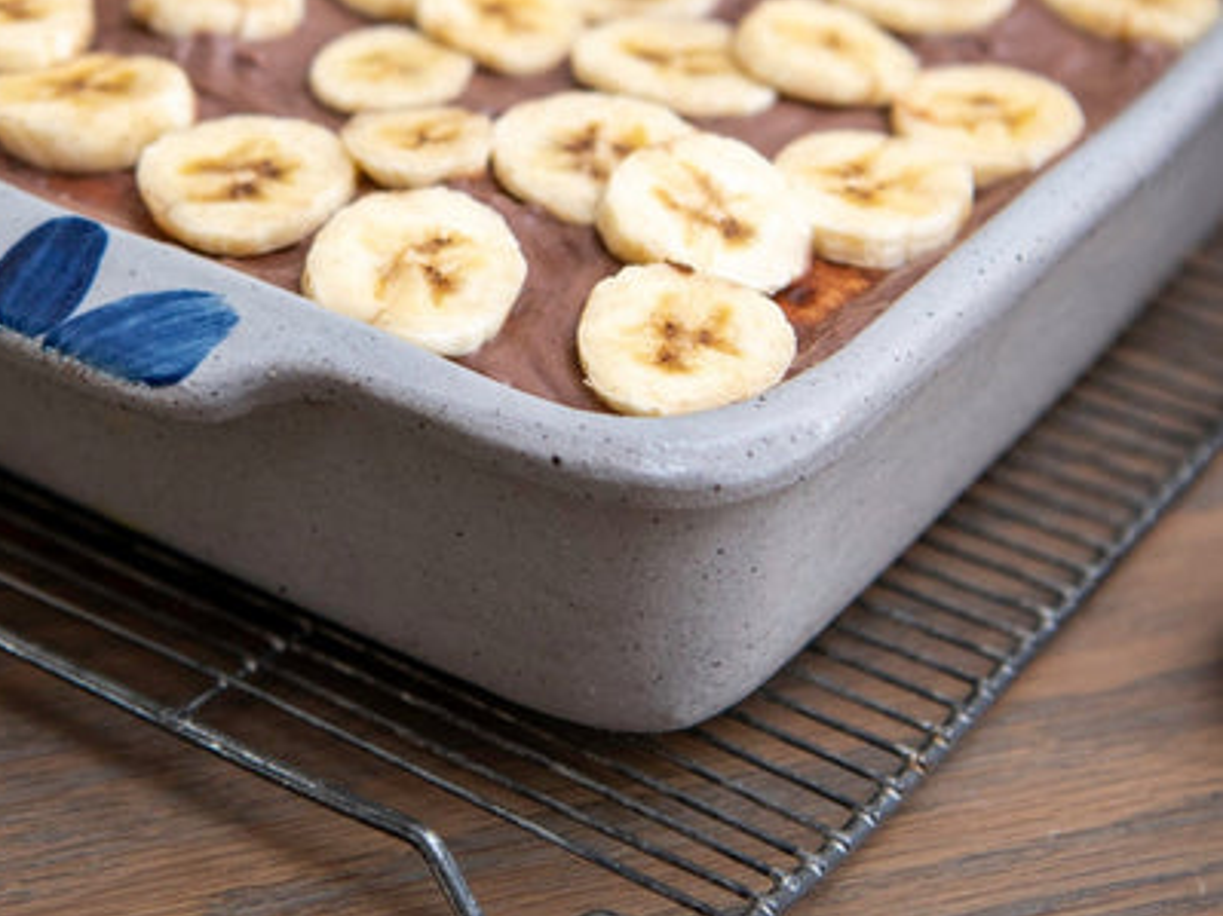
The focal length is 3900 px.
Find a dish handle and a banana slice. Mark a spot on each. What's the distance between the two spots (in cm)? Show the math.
Dish handle: pixel (38, 280), depth ≈ 57.0 cm
Banana slice: pixel (678, 341), depth ≈ 56.8 cm
Gap in the image plane ≈ 9.4 cm
Depth gap = 57.0 - 56.8 = 0.2 cm
Total distance = √(gap in the image plane² + depth gap²) = √(9.4² + 0.2²) = 9.4 cm
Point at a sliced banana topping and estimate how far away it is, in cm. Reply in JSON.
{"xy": [418, 268], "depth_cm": 58.0}
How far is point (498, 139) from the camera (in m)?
0.620
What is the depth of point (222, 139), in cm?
61.1
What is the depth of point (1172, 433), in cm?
65.1
